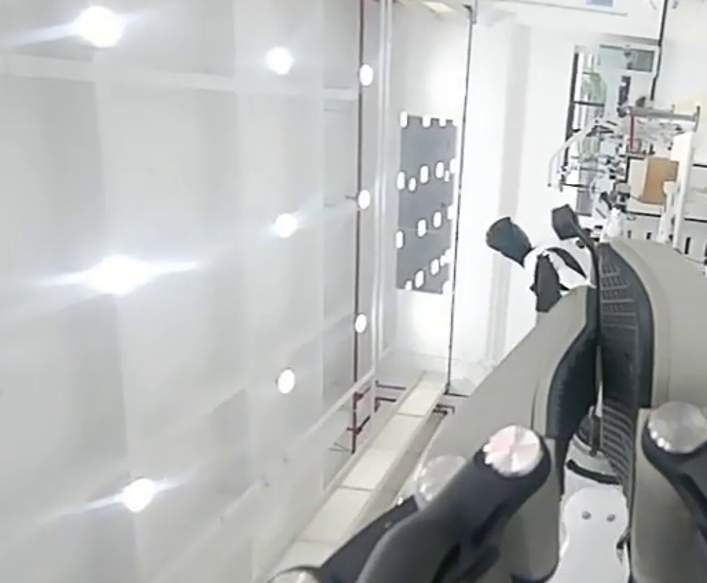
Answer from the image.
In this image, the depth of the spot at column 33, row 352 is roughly 4.7 m.
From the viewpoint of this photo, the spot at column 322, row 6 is 6.7 m away.
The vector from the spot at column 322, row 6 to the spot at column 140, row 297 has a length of 3.4 m.
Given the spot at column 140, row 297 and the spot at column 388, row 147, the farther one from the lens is the spot at column 388, row 147.
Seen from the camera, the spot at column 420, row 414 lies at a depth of 7.3 m.
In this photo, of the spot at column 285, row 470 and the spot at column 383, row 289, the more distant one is the spot at column 383, row 289.
